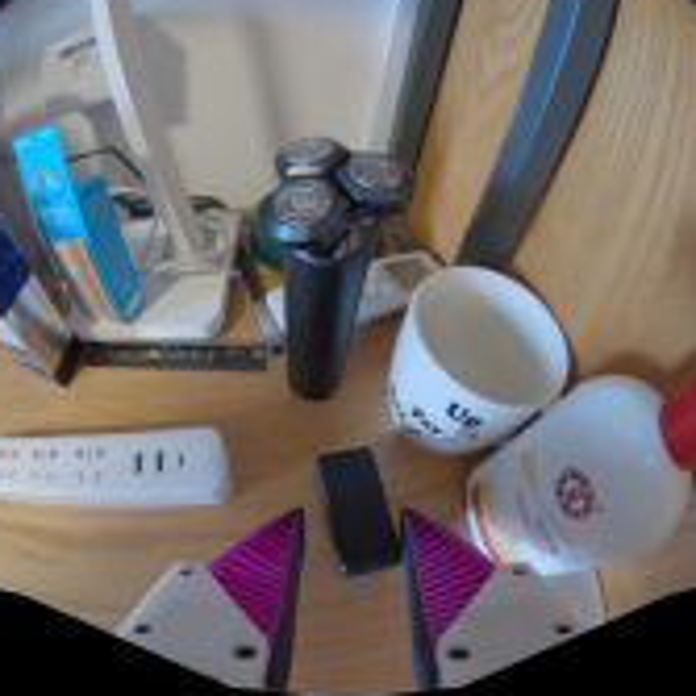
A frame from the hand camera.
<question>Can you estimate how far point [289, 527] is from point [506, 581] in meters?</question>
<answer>0.084</answer>
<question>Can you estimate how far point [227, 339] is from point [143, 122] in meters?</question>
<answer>0.171</answer>
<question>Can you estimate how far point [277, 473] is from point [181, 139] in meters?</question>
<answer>0.330</answer>
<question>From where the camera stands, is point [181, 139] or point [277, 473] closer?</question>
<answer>point [277, 473]</answer>
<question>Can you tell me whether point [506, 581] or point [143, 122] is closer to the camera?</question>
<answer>point [506, 581]</answer>
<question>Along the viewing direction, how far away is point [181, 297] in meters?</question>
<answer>0.254</answer>
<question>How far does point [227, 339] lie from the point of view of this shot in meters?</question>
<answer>0.265</answer>
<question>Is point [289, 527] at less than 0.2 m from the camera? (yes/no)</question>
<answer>Yes.</answer>
